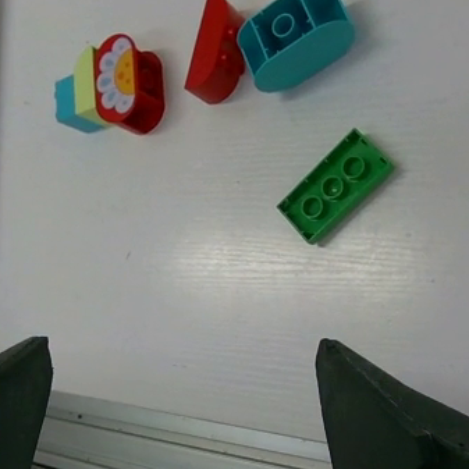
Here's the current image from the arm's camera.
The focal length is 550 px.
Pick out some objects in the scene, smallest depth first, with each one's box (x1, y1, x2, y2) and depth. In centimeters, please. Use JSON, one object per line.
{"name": "green toy brick", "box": [277, 129, 394, 244], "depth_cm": 31.2}
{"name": "red toy block", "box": [95, 33, 166, 135], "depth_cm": 36.8}
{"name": "light green toy brick", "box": [74, 46, 111, 127], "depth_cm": 39.0}
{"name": "blue toy brick", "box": [54, 75, 104, 134], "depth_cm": 39.9}

